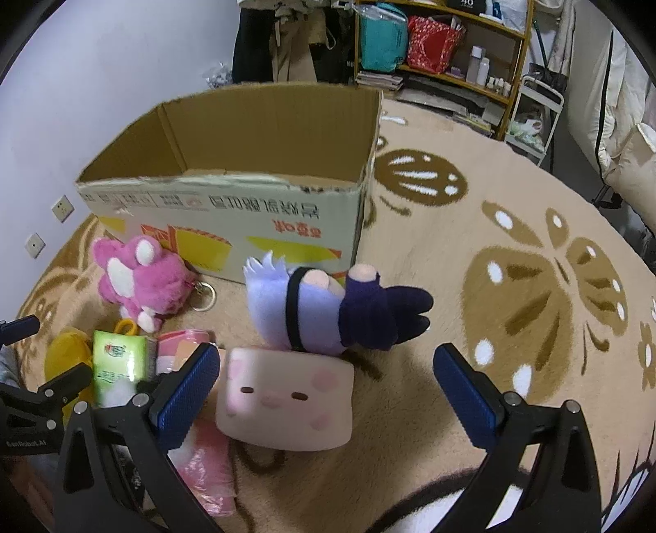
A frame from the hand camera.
Is the surface at (487, 386) more in the foreground than the surface at (351, 307)?
A. No B. Yes
B
Checking: how far is the surface at (142, 363) from the surface at (487, 386)?
A. 527mm B. 318mm C. 191mm D. 876mm
C
distance from camera to the surface at (316, 417)?
A. 182mm B. 105mm
B
Which is closest to the camera between the surface at (128, 243) and the surface at (142, 363)?
A. the surface at (128, 243) B. the surface at (142, 363)
B
Which is at a greater distance from the camera, the surface at (360, 300) or the surface at (242, 101)?
A. the surface at (242, 101) B. the surface at (360, 300)
A
What distance is there between the surface at (128, 243) and the surface at (316, 417)?
A. 360mm B. 182mm
B
Based on this photo, what's the distance between the surface at (242, 101) and the surface at (351, 307)?
A. 538mm B. 849mm C. 341mm D. 216mm
D
